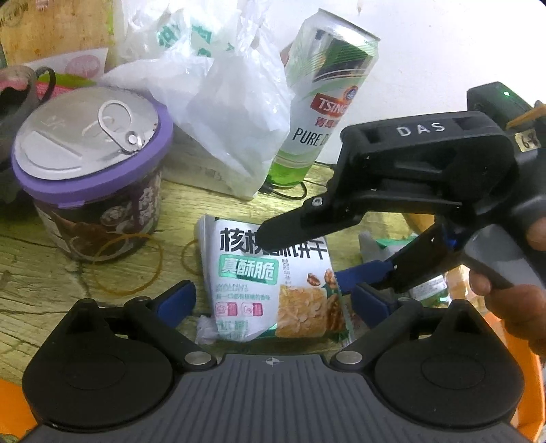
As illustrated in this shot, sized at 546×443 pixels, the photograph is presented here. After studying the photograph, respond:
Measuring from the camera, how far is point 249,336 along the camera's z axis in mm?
137

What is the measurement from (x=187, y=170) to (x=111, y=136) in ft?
0.319

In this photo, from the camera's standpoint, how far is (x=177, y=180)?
0.705ft

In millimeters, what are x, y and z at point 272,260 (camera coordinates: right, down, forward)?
(-2, 23, 162)

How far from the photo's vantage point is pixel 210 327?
0.466ft

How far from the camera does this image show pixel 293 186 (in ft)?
0.851

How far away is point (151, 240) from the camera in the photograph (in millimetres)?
180

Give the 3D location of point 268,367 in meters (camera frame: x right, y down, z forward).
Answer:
(-0.002, 0.037, 0.059)

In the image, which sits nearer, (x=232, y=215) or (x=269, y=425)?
(x=269, y=425)

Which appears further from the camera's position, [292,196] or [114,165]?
[292,196]

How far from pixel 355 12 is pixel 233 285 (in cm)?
22.9

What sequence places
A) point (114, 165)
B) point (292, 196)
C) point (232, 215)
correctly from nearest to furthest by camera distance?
point (114, 165), point (232, 215), point (292, 196)

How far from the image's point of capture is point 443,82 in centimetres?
19.9

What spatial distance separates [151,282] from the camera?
0.531ft

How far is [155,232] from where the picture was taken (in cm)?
18.5

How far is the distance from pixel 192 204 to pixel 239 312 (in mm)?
109

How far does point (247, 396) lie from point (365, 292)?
0.087 m

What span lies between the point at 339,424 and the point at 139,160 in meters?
0.134

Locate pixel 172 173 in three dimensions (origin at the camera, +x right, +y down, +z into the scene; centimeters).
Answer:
(-8.9, -4.4, 20.8)

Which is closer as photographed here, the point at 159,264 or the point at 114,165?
the point at 114,165

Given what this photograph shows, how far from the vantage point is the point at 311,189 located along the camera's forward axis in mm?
277

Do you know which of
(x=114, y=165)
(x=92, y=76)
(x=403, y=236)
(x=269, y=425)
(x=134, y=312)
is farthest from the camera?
(x=403, y=236)
